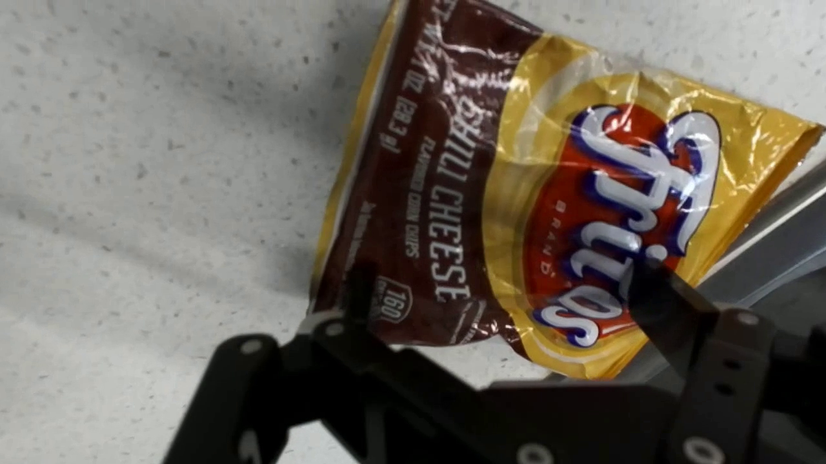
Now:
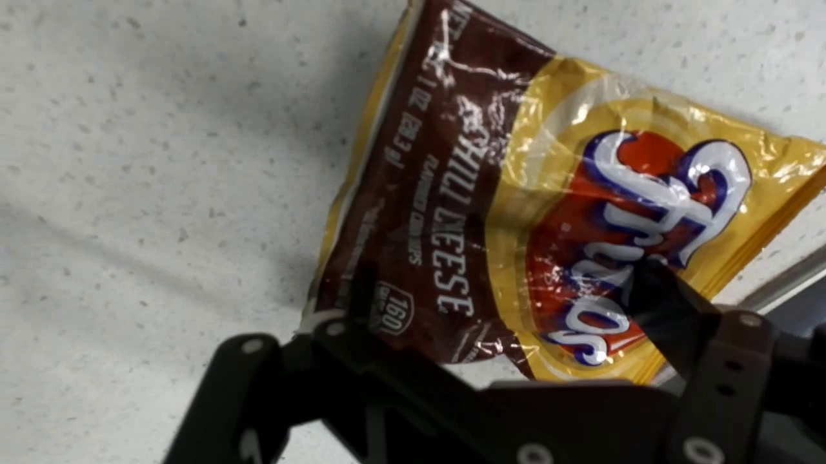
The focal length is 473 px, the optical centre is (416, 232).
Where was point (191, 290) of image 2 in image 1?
[189, 278]
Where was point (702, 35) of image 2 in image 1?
out of view
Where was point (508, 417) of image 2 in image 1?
on the gripper
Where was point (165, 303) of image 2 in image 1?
[162, 293]
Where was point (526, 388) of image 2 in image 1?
on the gripper
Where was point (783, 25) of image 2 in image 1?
out of view
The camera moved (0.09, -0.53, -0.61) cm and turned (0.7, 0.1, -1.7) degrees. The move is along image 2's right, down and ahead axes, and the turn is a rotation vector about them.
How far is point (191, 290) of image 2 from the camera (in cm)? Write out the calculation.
Match in image 1: (189, 278)
Lens distortion: small
Without the rotation = (189, 278) rotated by (-0.7, -0.1, 1.7) degrees = (186, 277)
Parallax in y = 277 - 290 = -13 px
Pixels from centre = 277 - 232 = 45 px
Depth = (focal length * move down - pixels from centre * move ahead) / parallax = (473 * (-0.53) - 45 * (-0.61)) / (-13) = (-250.69 - (-27.45)) / (-13) = -223.24 / (-13) = 17.2 cm
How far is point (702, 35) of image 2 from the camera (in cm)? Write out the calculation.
Match in image 1: out of view, so can't triangulate
Estimated depth ~ 13.3 cm
